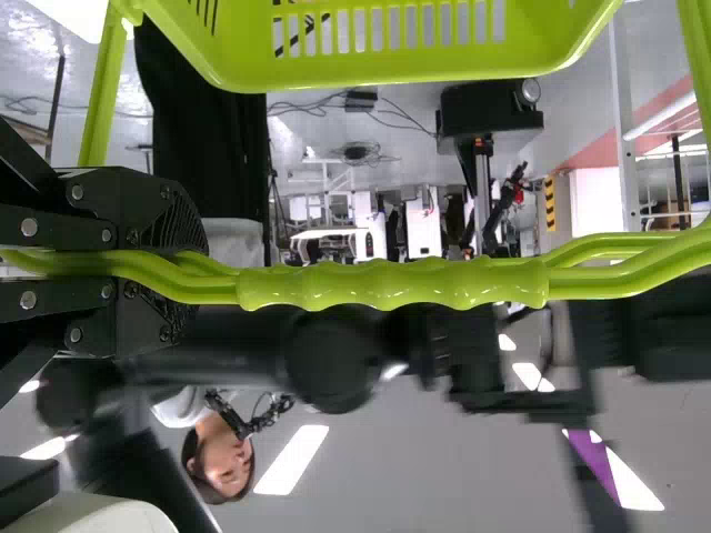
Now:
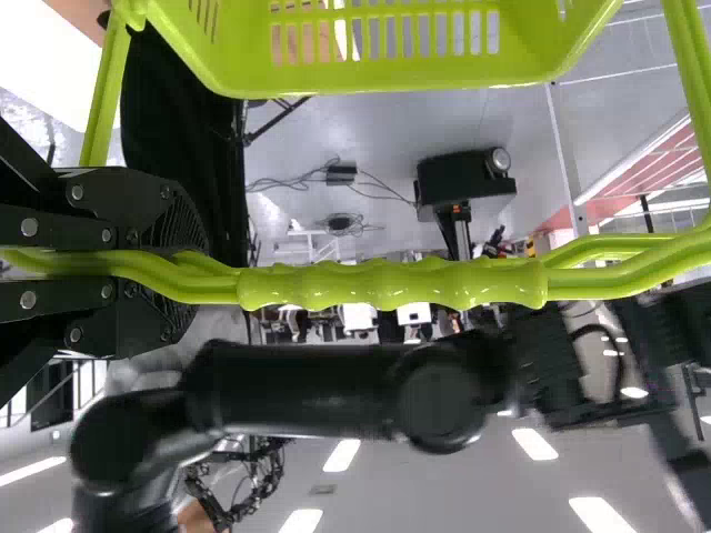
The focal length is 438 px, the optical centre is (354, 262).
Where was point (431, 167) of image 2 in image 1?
[455, 96]
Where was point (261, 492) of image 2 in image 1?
[279, 407]
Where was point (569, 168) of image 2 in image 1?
[622, 99]
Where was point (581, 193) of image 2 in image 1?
[633, 128]
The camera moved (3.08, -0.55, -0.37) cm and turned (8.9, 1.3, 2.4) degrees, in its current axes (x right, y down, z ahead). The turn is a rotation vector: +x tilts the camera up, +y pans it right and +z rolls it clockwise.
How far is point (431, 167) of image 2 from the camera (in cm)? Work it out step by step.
Same point in image 1: (455, 96)
Lens distortion: small
With the camera's turn undone = (455, 96) rotated by (-8.9, -1.3, -2.4) degrees = (435, 167)
Parallax in x = 435 - 431 = 4 px, too small to triangulate
Depth: about 275.1 cm
